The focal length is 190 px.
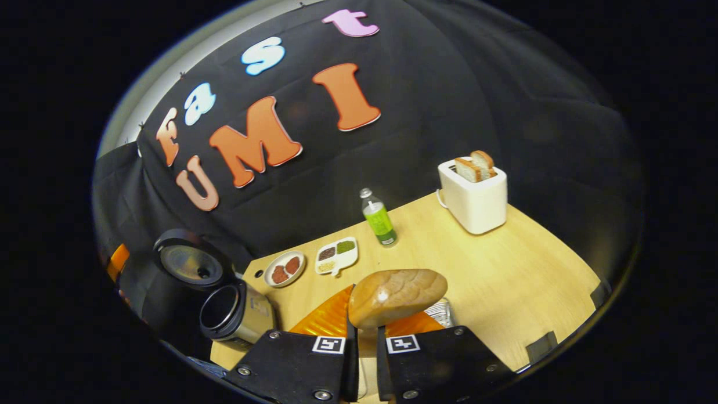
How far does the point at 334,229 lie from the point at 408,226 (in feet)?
1.198

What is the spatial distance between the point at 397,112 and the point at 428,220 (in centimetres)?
45.8

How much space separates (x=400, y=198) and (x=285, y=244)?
60.7 cm

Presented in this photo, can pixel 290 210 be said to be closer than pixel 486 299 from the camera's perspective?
No

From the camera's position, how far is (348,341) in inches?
2.68

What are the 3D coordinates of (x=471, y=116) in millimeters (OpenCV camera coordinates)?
(473, -414, 603)

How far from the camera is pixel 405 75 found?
1.772 ft

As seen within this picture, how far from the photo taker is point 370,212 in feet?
1.650

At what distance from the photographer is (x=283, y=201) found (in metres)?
0.755

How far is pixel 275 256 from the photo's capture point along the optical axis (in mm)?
807

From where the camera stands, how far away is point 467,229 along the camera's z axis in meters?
0.427

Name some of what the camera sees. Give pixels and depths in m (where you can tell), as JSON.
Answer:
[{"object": "white toaster", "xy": [472, 194], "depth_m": 0.359}, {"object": "rice cooker", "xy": [234, 310], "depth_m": 0.299}, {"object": "metal chopstick holder", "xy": [439, 311], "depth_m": 0.253}, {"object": "wooden spoon", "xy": [397, 295], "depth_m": 0.071}, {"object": "green bottle", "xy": [379, 223], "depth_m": 0.509}, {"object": "wooden table", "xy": [513, 281]}]

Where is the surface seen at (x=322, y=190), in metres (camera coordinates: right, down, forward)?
(-0.148, -0.055, 0.744)

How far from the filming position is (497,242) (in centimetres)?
36.0

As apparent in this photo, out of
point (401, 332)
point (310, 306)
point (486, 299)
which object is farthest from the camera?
point (310, 306)

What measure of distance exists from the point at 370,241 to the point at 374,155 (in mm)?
361

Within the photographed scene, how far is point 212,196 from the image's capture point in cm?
70.5

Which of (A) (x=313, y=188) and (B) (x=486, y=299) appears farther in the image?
(A) (x=313, y=188)
